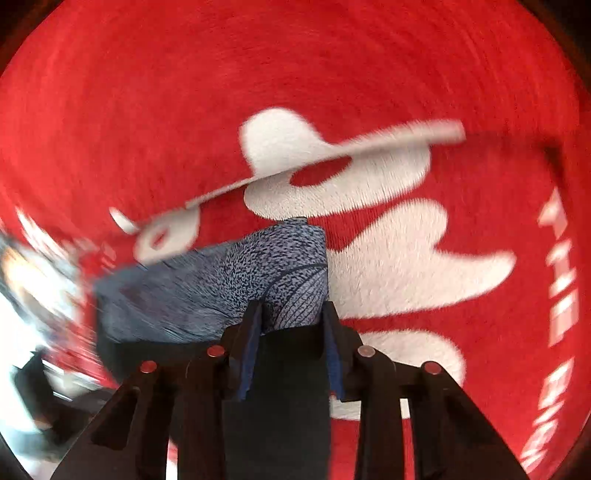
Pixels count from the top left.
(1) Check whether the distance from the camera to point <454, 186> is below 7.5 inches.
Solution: Yes
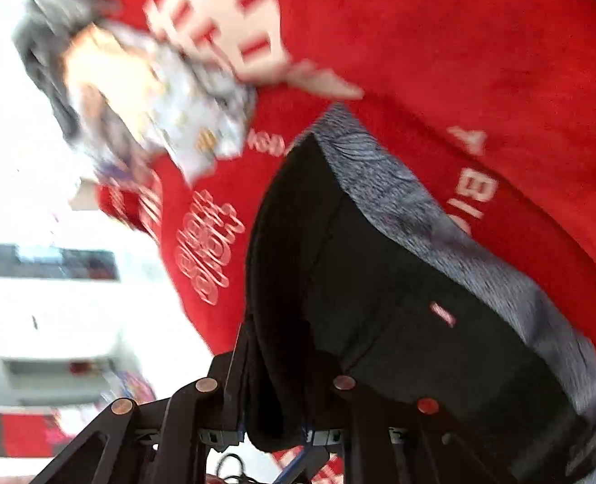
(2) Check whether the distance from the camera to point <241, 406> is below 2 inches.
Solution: No
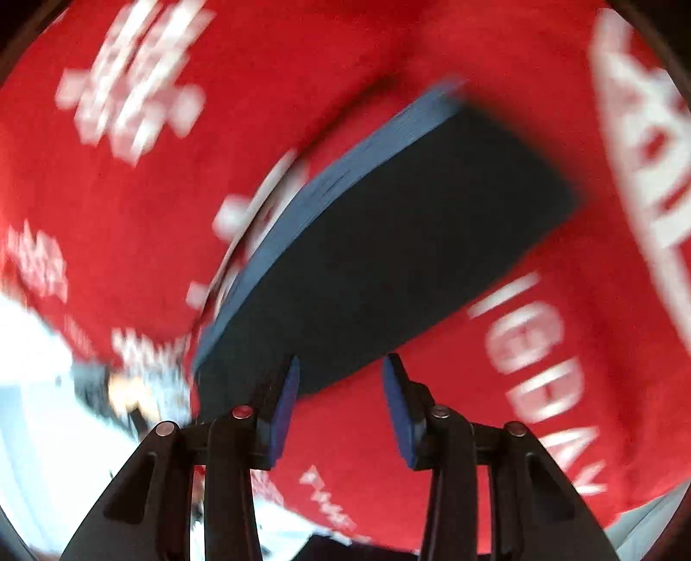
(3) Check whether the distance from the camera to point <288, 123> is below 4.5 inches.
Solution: No
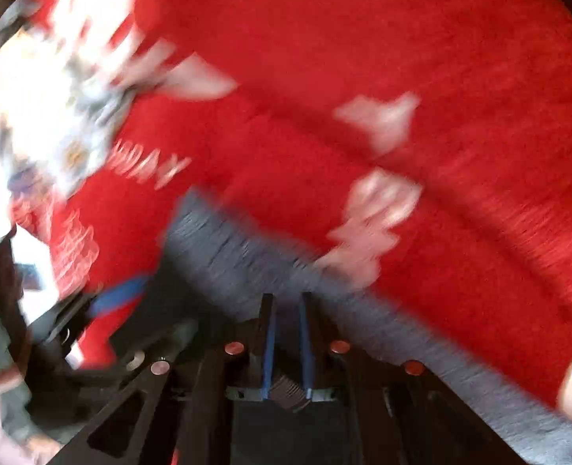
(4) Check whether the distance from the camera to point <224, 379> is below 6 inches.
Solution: Yes
